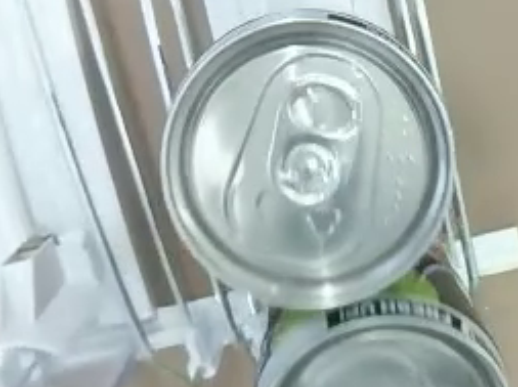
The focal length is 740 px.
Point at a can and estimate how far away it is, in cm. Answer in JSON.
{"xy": [306, 166], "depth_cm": 13.4}
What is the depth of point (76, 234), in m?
0.277
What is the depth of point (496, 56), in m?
0.275
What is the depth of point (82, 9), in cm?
25.5
